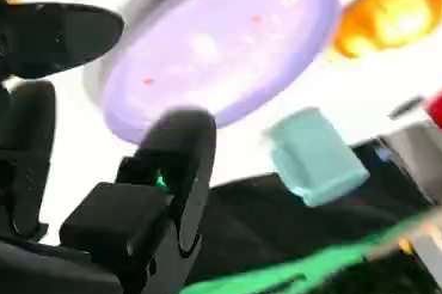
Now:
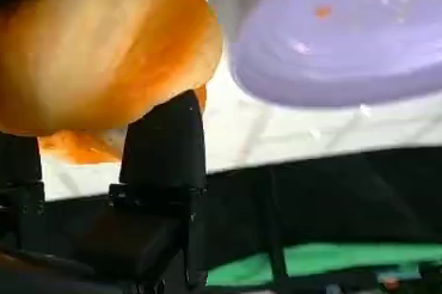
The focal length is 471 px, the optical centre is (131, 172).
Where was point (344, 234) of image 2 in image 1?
[217, 270]
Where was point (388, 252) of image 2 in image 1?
[255, 280]
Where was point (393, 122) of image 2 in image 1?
[219, 160]
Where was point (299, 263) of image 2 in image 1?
out of view
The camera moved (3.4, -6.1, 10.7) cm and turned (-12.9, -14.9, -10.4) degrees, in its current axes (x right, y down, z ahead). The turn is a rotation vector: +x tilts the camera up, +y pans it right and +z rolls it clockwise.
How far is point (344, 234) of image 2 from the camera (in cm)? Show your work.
In image 1: (217, 270)
Lens distortion: small
Corrected for the turn = (217, 270) rotated by (12.9, 14.9, 10.4) degrees = (338, 192)
Parallax in y = 192 - 234 = -42 px
Pixels from centre = 192 - 172 = 20 px
Depth = (focal length * move down - pixels from centre * move ahead) / parallax = (471 * (-6.1) - 20 * 10.7) / (-42) = (-2873.1 - 214) / (-42) = -3087.1 / (-42) = 73.5 cm
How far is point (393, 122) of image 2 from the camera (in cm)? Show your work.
In image 1: (219, 160)
Lens distortion: small
Corrected for the turn = (219, 160) rotated by (12.9, 14.9, 10.4) degrees = (371, 76)
Parallax in y = 76 - 122 = -46 px
Pixels from centre = 76 - 172 = -96 px
Depth = (focal length * move down - pixels from centre * move ahead) / parallax = (471 * (-6.1) - (-96) * 10.7) / (-46) = (-2873.1 - (-1027.2)) / (-46) = -1845.9 / (-46) = 40.1 cm
